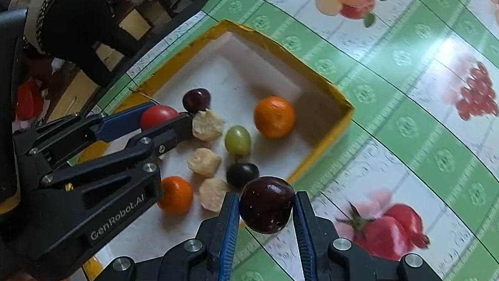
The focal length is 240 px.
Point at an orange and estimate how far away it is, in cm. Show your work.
Position in the image: (273, 114)
Opposite edges: (253, 117), (295, 117)
Size in the image = 295 - 253 = 42 px
Physical size ≈ 3.6 cm
Depth = focal length × physical size / size in the image = 240 × 3.6 / 42 = 20.6 cm
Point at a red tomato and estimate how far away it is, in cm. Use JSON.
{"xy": [157, 114], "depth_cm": 16.1}
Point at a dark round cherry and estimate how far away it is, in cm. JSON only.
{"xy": [267, 200], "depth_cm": 11.0}
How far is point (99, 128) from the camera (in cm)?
14.1
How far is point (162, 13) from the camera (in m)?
1.578
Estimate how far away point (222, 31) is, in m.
0.261
